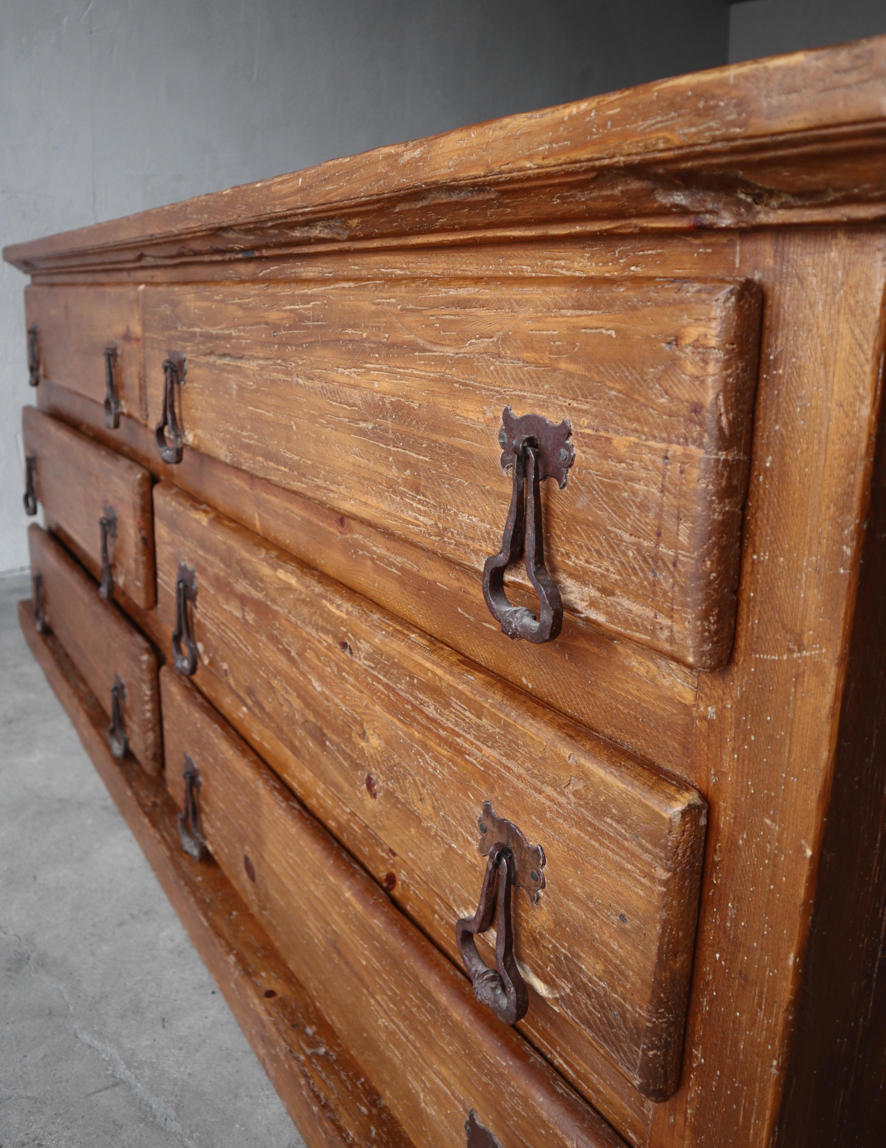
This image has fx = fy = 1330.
Query: I'm curious how long the rusty iron hardware @ [525, 523] is. In mm, please.
Result: 148 mm
Query: How far off is the top drawer @ [445, 402] from whoever took this picture, in mm?
Result: 976 mm
Query: Ranking the rusty iron hardware @ [525, 523] and the bottom drawer @ [99, 648] by distance from the camera, which comes out farther?
Result: the bottom drawer
